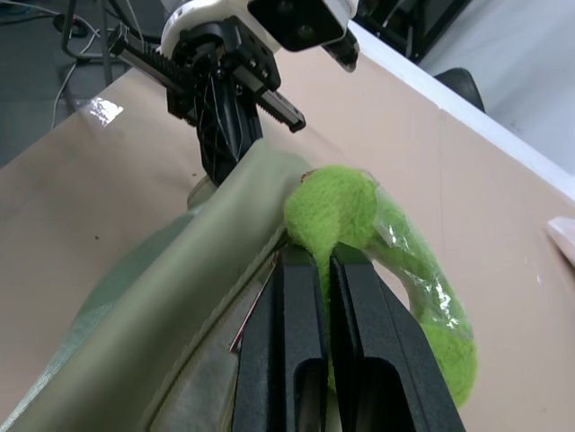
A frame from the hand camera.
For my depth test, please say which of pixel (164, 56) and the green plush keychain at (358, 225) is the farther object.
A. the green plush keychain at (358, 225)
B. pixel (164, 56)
B
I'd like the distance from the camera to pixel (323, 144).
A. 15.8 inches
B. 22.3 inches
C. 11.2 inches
A
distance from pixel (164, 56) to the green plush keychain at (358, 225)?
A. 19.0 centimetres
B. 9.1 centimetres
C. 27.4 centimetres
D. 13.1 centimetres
D
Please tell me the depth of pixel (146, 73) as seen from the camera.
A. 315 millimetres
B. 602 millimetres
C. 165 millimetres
C
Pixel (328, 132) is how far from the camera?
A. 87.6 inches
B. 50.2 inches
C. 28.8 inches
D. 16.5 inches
D
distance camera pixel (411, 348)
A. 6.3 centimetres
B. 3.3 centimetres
A
